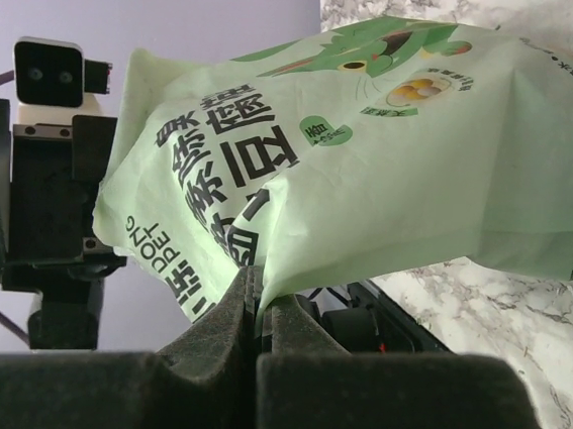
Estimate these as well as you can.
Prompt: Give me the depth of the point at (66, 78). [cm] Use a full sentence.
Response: The point at (66, 78) sits 30.2 cm from the camera.

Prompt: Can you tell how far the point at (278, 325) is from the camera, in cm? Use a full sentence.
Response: Seen from the camera, the point at (278, 325) lies at a depth of 9.3 cm.

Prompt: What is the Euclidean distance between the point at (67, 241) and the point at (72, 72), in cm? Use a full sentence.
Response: Measured in 3D, the distance from the point at (67, 241) to the point at (72, 72) is 12.5 cm.

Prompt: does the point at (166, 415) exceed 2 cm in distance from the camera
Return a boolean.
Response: true

